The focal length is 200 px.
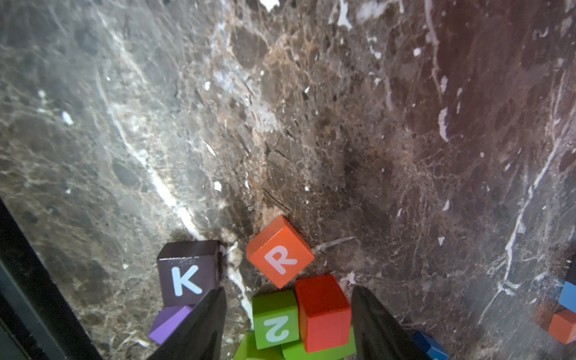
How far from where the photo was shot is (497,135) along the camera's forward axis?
0.471ft

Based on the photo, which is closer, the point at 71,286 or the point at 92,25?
the point at 92,25

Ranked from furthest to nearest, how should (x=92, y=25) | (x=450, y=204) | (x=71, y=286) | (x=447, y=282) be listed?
(x=447, y=282)
(x=450, y=204)
(x=71, y=286)
(x=92, y=25)

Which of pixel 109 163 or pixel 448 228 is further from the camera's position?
pixel 448 228

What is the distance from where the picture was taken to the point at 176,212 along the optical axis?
0.370ft

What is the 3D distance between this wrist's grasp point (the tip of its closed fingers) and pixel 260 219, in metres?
0.045

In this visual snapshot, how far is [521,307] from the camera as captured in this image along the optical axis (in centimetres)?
21.2

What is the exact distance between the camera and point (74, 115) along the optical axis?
0.301ft

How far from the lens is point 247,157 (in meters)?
0.112

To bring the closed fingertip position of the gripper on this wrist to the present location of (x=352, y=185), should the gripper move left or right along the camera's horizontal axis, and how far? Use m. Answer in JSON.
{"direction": "right", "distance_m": 0.043}

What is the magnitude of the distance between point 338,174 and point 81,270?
6.09 inches

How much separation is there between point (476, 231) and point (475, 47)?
129 mm

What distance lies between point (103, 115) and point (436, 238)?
0.736ft

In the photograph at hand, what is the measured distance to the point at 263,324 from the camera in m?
0.128

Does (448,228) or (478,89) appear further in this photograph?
(448,228)

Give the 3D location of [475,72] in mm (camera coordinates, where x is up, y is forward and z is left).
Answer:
(66, 126, -119)

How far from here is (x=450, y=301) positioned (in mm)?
185

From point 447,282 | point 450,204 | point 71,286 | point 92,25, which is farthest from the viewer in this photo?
point 447,282

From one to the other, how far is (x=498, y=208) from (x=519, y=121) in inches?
2.51

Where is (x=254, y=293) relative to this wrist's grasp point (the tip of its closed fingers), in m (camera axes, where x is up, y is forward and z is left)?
(-0.019, 0.043, 0.022)

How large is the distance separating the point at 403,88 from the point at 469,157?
2.95 inches

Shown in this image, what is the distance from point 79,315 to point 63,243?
44 millimetres

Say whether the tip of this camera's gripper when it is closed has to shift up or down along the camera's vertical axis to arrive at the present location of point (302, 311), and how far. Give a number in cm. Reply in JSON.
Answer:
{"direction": "down", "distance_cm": 2.3}

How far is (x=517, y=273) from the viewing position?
0.194 meters

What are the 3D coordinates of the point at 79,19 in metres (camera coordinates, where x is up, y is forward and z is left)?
(0.063, 0.083, 0.085)

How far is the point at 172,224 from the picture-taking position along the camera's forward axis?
0.375 feet

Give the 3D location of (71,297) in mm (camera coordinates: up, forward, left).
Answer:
(-59, 114, 121)
